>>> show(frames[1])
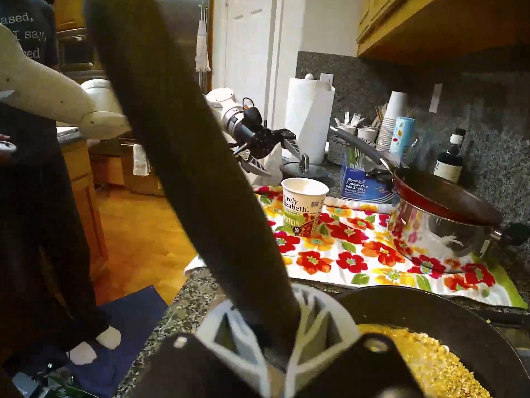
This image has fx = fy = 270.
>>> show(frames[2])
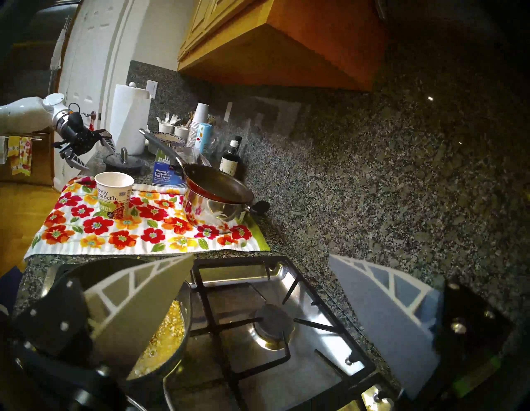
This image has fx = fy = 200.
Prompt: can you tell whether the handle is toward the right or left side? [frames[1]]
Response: right

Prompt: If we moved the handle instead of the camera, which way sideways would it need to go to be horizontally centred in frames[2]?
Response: right

